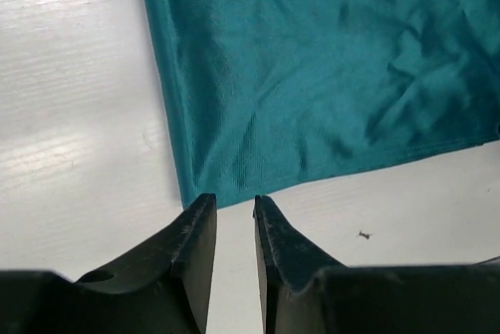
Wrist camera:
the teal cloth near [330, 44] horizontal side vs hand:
right
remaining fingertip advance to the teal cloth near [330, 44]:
5 in
